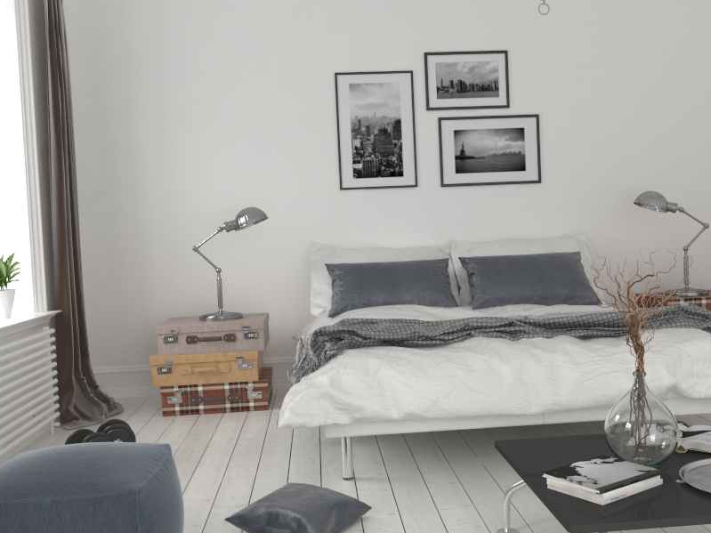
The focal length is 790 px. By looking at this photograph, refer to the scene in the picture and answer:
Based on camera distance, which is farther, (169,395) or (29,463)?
(169,395)

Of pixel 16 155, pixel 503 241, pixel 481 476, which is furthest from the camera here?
pixel 503 241

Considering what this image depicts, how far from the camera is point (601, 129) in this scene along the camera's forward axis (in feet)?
18.4

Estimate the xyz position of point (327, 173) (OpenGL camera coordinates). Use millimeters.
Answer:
(-197, 645, -5510)

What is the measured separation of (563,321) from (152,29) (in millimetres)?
3454

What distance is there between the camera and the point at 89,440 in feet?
12.1

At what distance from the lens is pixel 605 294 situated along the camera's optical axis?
18.5 ft

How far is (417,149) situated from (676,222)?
6.42ft

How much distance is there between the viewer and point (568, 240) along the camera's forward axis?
5418 millimetres

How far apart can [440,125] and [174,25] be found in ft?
6.36

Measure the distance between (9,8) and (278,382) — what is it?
9.39ft

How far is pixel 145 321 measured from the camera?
5.48m

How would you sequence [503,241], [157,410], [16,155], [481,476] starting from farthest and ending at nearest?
1. [503,241]
2. [157,410]
3. [16,155]
4. [481,476]

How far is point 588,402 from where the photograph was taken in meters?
3.23

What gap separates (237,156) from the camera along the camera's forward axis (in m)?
5.47

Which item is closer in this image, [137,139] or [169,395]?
[169,395]

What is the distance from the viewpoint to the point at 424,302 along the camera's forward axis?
4.88 meters

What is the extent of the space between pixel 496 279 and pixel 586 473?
2.83 metres

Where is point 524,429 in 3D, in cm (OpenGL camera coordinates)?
(88, -85, -407)

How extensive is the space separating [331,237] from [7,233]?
2.06m

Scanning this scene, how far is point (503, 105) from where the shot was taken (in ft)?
18.2

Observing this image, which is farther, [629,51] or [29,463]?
[629,51]

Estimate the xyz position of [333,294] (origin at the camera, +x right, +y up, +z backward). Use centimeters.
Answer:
(-14, -17, -500)
